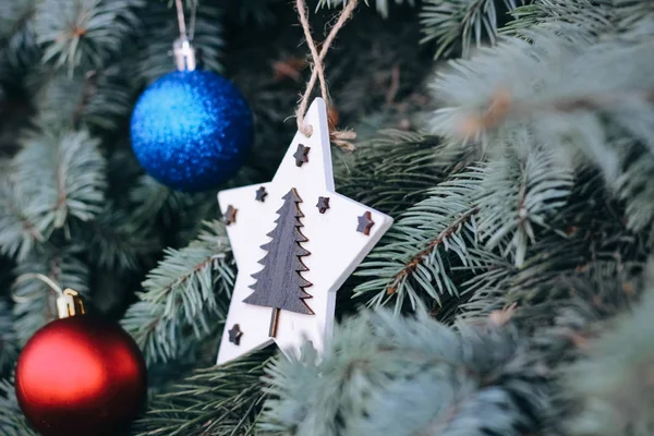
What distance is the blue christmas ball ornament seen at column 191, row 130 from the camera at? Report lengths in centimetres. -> 41
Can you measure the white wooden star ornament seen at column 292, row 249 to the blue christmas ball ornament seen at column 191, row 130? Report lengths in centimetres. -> 8
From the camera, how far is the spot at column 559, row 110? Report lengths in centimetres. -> 26
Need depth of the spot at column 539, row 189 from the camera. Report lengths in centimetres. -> 31
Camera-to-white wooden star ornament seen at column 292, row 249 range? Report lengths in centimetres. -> 36
